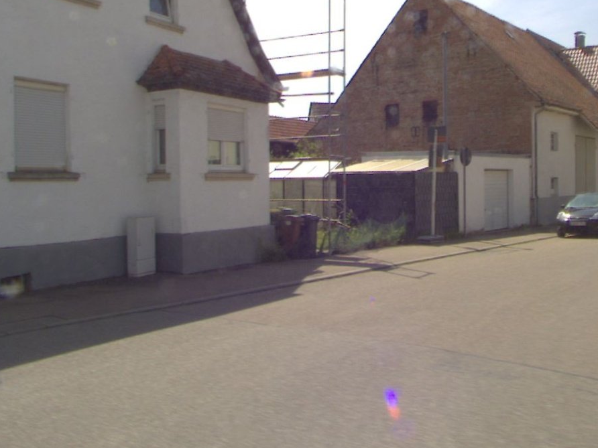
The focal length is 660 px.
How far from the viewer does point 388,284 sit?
36.0ft

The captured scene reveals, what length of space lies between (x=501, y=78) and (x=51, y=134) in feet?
65.8

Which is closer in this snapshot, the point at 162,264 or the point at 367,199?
the point at 162,264

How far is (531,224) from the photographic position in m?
25.6

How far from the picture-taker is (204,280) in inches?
455

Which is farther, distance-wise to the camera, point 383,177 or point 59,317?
point 383,177

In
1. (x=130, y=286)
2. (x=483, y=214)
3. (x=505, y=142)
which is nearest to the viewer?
(x=130, y=286)

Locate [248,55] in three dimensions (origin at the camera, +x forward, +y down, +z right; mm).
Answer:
(14884, -3682, -1127)

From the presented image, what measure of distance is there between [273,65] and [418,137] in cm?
1459

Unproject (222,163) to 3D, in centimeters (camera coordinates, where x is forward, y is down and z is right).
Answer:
(1320, -116, -150)

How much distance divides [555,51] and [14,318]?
3647cm

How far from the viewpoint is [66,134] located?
1091cm

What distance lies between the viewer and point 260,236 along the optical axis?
13.9 meters

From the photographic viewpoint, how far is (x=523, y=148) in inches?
1008

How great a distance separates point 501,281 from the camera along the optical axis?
433 inches

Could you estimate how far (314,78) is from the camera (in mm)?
16231

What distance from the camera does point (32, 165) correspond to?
10.4 metres

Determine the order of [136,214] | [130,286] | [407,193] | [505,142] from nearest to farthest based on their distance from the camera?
[130,286], [136,214], [407,193], [505,142]

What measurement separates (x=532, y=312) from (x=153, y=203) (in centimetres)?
722

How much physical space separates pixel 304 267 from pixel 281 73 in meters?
5.29

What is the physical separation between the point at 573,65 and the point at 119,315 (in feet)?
122

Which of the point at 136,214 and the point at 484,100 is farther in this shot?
the point at 484,100

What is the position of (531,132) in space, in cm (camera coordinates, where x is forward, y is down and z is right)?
(2534, -345, 922)
